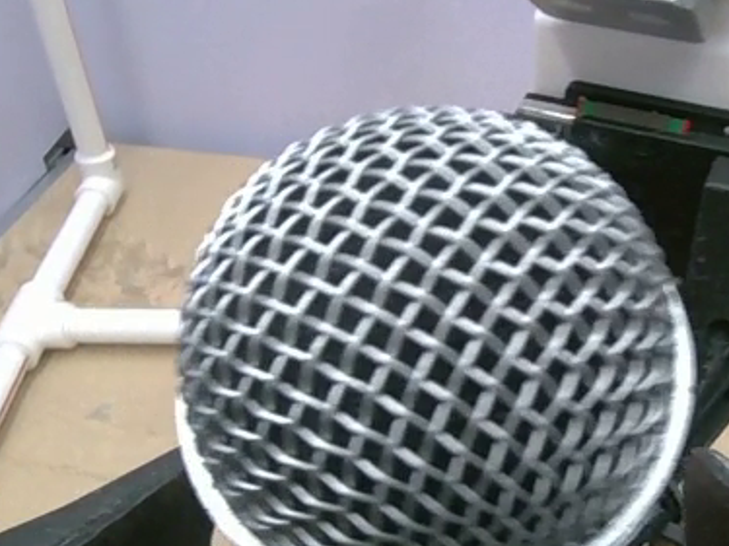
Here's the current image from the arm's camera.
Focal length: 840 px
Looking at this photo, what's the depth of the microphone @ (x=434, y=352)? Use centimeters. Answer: It's 7.1 centimeters away.
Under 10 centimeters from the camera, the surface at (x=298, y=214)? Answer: yes
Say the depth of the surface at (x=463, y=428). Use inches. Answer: 2.8 inches.
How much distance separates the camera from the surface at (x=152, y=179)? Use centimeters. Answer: Around 83.2 centimeters.
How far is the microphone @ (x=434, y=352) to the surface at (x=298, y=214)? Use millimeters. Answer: 20 millimeters
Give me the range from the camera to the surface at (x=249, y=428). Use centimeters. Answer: Close to 7.9 centimeters.
